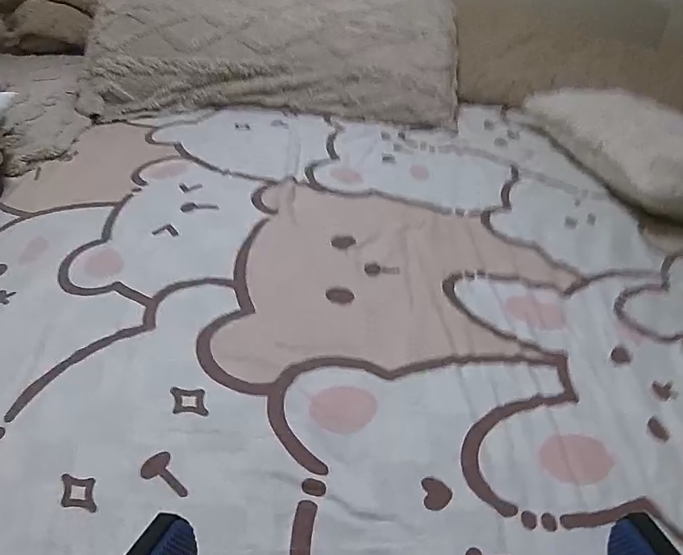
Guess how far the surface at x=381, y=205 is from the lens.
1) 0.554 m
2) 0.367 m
1
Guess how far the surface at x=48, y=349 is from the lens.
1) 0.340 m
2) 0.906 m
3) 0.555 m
1
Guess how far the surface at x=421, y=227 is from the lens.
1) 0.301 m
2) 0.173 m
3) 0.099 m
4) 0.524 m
4
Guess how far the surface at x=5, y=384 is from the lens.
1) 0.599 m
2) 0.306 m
2
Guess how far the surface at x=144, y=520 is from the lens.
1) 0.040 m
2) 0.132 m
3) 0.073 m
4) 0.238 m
4
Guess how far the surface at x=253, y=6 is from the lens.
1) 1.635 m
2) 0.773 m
2
